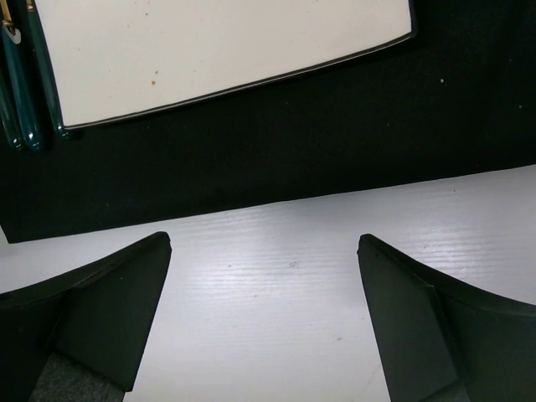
What's the forward offset of the white sheet near (127, 58) from the fingertips along the tool axis?
(1) 418 mm (2) 109 mm (3) 816 mm (4) 214 mm
Answer:
(2)
Tell me which way, left or right, the TCP should go for the white sheet near (127, 58).
(1) right (2) left
Answer:
(2)
